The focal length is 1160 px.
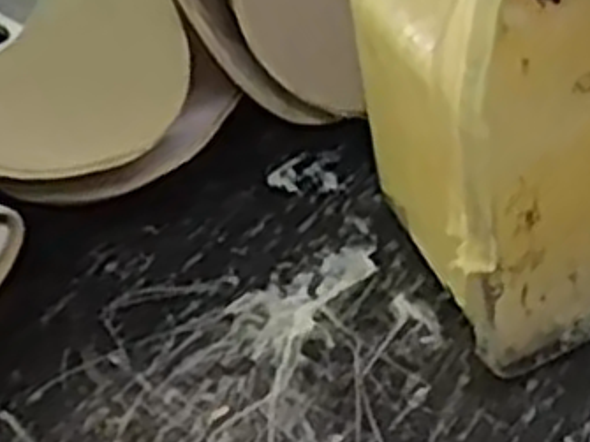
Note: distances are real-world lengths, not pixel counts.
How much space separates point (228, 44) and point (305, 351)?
0.455 feet

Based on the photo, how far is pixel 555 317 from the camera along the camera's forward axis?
1.435ft

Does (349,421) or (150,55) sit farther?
(150,55)

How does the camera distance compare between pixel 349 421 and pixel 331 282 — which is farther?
pixel 331 282

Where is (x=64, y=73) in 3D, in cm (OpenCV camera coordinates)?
(-9.5, -6.2, 51.0)

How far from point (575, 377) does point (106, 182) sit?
0.207m

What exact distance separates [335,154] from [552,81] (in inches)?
6.99

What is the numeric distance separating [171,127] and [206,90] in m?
0.025

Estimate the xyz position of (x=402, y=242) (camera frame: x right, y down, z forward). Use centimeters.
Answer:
(4.5, 0.9, 49.0)

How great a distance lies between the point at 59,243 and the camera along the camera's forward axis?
1.723 feet

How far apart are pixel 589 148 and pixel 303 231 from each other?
147 mm

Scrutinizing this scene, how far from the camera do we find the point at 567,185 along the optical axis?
412mm

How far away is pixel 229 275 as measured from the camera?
49.7 cm

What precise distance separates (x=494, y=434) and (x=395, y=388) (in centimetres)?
4.3

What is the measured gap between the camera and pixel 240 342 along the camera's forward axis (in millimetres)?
471

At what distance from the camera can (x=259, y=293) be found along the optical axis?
487 millimetres

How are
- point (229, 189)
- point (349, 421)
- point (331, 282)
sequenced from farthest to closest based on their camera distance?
point (229, 189) → point (331, 282) → point (349, 421)

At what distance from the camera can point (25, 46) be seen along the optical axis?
1.707ft

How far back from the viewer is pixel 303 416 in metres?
0.441

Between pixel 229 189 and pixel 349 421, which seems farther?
pixel 229 189

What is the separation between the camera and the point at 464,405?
0.433 metres

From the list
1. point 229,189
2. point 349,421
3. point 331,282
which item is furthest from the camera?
point 229,189

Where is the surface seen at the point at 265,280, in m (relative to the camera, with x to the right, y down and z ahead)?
(-0.012, 0.025, 0.492)
